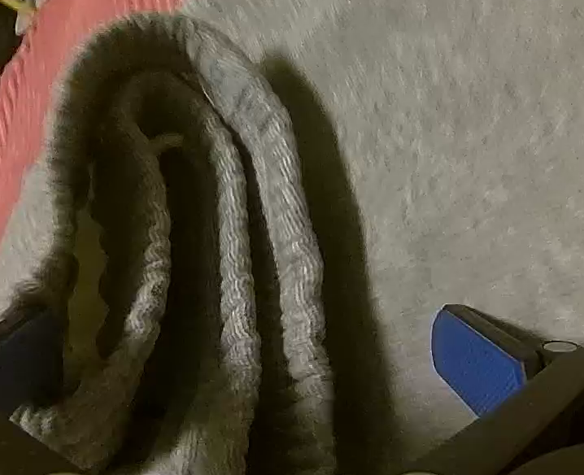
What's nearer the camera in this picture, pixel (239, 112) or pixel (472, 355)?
pixel (472, 355)
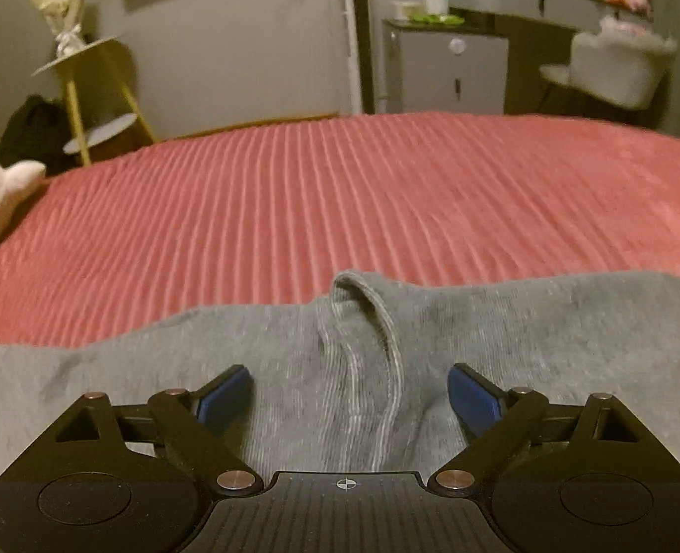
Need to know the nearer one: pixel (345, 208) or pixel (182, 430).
pixel (182, 430)
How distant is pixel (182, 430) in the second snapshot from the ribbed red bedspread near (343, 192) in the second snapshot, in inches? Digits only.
9.1
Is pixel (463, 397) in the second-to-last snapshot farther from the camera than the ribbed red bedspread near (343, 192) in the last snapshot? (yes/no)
No.
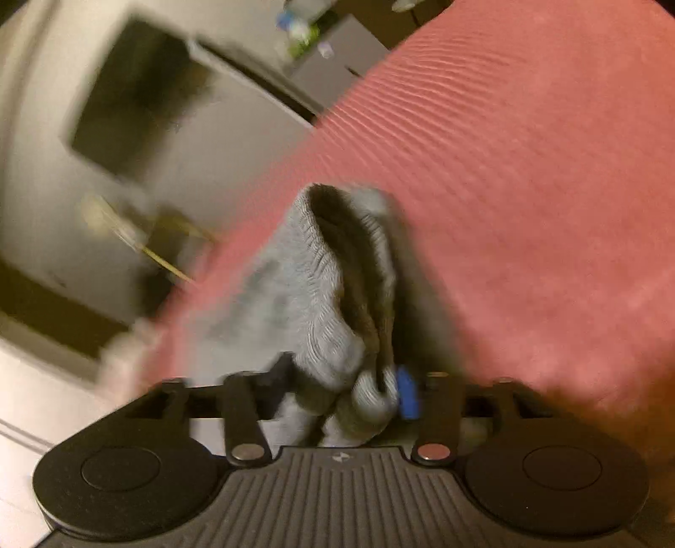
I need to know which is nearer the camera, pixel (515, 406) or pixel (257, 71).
pixel (515, 406)
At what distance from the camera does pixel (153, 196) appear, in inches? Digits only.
69.3
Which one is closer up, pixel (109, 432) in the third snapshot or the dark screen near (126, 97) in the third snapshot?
pixel (109, 432) in the third snapshot
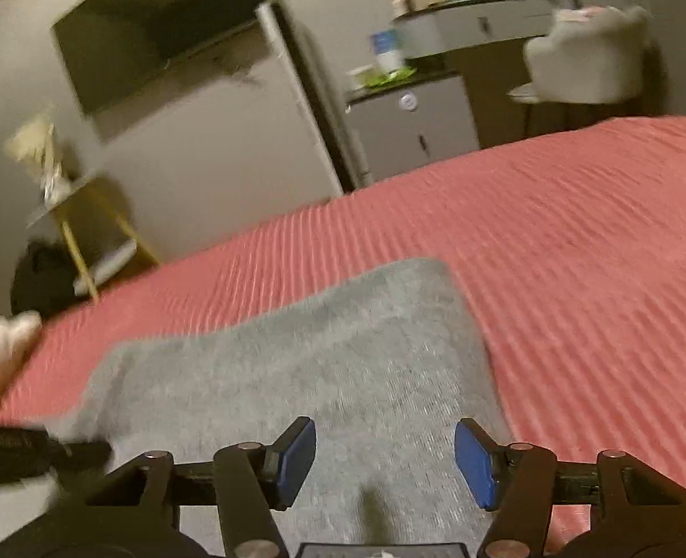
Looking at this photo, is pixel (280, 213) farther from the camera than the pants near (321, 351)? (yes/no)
Yes.
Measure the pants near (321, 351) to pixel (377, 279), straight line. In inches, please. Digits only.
2.7
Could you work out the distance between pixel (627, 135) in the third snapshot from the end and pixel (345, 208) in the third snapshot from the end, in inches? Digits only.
17.6
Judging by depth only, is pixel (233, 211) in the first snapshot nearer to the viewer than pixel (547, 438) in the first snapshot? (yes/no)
No.
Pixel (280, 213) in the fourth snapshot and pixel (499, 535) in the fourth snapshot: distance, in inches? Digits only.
78.1
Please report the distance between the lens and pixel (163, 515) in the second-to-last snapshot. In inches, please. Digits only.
1.4
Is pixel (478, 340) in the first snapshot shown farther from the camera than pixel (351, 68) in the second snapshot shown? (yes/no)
No.
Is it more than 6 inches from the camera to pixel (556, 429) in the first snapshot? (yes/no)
No.
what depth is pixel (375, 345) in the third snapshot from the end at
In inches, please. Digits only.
6.0
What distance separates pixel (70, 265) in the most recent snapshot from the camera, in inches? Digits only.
71.5
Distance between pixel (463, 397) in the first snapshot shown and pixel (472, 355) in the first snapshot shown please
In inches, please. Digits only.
0.4
